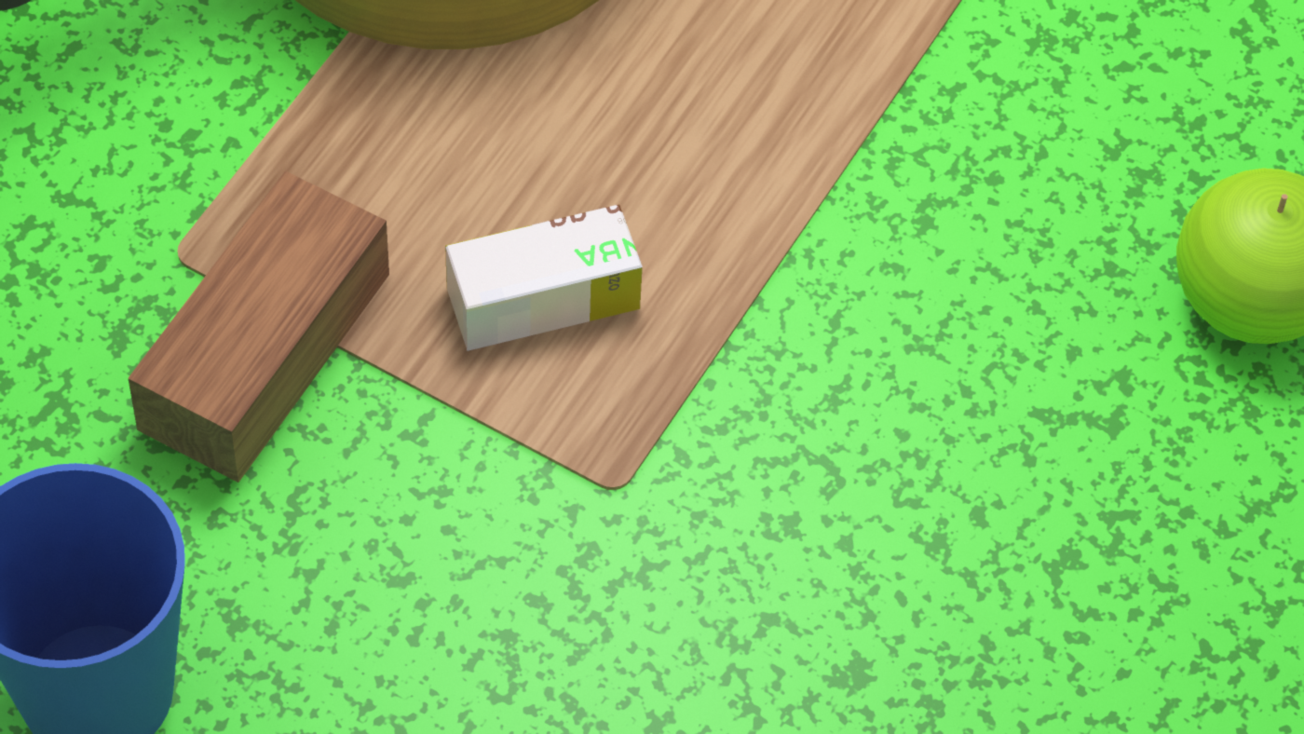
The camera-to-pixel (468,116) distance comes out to 1.54 m.
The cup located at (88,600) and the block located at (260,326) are 0.13 m apart.
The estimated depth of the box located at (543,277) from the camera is 1.46 m.
